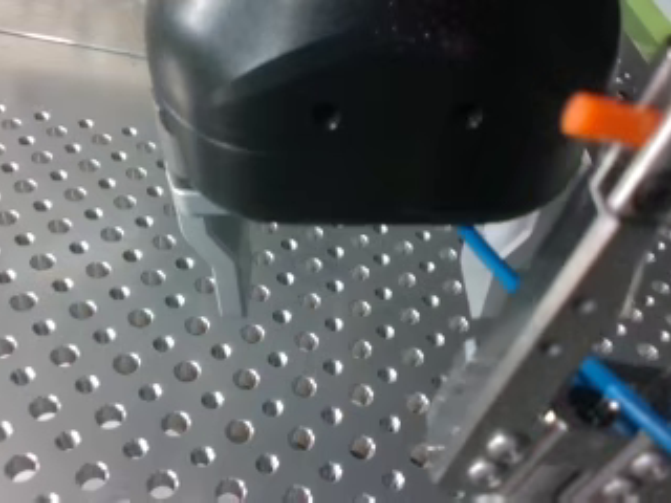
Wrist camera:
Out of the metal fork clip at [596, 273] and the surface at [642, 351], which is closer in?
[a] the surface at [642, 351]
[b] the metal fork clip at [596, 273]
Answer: [b]
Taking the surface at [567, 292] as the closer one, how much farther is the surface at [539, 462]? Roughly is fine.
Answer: 2 centimeters
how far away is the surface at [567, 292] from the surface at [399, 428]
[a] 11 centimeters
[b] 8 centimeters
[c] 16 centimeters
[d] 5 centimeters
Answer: [c]
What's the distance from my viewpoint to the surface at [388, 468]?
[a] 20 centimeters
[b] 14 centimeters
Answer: [a]
